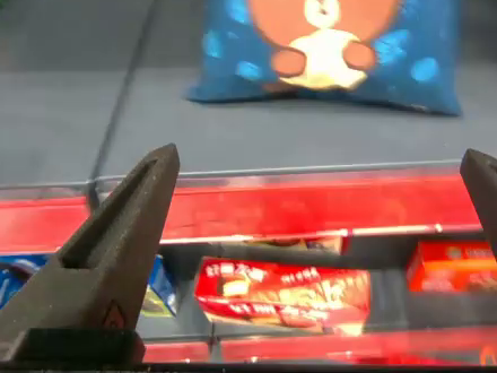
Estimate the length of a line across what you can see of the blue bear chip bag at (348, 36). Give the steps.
Real size ≈ 16.6 cm
Edge pixels: (204, 32), (457, 40)
Apparent size = sqrt((457 - 204)^2 + (40 - 32)^2) = 253 px
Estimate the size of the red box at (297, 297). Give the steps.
Real size ≈ 25.1 cm
Edge pixels: (196, 289), (369, 303)
Apparent size = sqrt((369 - 196)^2 + (303 - 289)^2) = 174 px
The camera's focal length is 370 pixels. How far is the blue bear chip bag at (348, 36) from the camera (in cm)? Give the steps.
Depth = focal length * real size / apparent size = 370 * 16.6 / 253 = 24.3 cm
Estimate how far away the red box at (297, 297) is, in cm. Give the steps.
Depth = focal length * real size / apparent size = 370 * 25.1 / 174 = 53.4 cm
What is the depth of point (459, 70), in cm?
33.3
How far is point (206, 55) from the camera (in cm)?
25.5
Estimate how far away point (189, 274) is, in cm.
65.7
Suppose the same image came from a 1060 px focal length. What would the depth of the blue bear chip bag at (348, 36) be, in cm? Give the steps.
Depth = focal length * real size / apparent size = 1060 * 16.6 / 253 = 69.5 cm
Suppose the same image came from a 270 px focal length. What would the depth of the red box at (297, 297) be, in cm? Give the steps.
Depth = focal length * real size / apparent size = 270 * 25.1 / 174 = 38.9 cm
